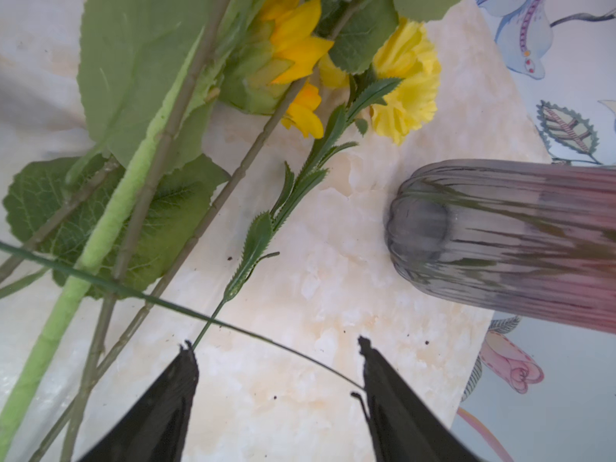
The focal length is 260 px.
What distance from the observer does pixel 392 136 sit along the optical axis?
0.189 metres

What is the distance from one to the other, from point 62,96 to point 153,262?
0.274ft

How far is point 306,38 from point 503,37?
308 mm

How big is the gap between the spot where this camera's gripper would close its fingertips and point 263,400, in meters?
0.110

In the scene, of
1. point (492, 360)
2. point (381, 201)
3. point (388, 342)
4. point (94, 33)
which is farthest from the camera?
point (492, 360)

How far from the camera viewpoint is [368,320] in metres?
0.231

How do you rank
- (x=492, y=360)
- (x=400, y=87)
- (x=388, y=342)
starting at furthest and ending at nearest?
1. (x=492, y=360)
2. (x=388, y=342)
3. (x=400, y=87)

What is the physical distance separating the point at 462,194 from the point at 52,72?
244 millimetres

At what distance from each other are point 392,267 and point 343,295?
57mm

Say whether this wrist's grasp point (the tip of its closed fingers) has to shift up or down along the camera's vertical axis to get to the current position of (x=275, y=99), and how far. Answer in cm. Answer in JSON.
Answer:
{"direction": "up", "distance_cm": 10.1}

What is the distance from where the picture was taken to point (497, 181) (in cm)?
18.4

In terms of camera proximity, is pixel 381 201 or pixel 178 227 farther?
pixel 381 201

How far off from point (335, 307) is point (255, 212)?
9.9cm

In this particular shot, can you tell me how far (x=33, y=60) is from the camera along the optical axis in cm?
9.7

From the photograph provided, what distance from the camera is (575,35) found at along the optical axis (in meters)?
0.270

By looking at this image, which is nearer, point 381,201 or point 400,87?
point 400,87

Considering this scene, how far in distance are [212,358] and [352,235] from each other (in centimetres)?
12.9

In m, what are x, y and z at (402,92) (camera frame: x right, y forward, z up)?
(0.056, 0.162, 0.078)

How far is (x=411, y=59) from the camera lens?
14.9cm

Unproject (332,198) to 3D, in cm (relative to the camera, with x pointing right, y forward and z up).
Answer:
(1.7, 19.4, 2.3)

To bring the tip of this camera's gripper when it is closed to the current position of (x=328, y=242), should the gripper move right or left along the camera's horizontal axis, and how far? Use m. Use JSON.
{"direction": "right", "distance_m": 0.025}

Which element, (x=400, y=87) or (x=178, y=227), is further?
(x=400, y=87)

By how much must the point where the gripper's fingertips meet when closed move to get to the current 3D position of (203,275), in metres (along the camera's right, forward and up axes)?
(-0.052, 0.052, 0.023)

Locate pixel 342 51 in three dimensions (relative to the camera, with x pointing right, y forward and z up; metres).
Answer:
(0.017, 0.130, 0.085)

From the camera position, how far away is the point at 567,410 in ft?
1.130

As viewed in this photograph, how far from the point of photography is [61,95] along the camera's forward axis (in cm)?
10.4

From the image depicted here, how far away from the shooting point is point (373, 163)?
0.212 meters
